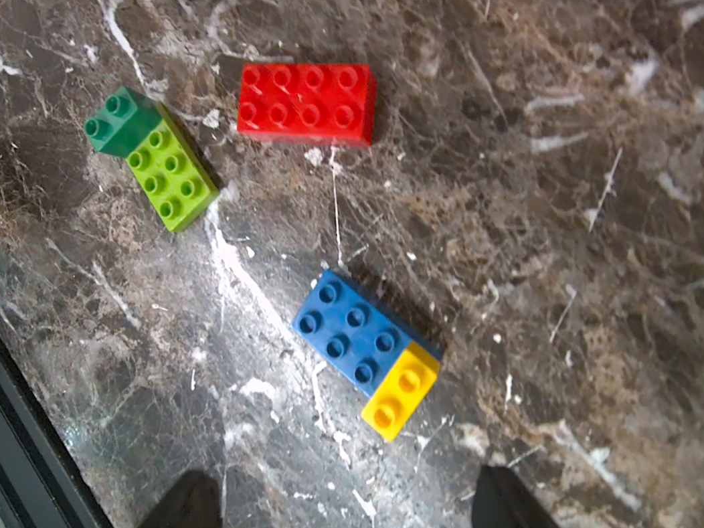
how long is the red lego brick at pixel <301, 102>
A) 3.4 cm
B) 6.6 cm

B

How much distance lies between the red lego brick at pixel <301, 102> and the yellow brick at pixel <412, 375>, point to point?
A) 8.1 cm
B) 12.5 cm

B

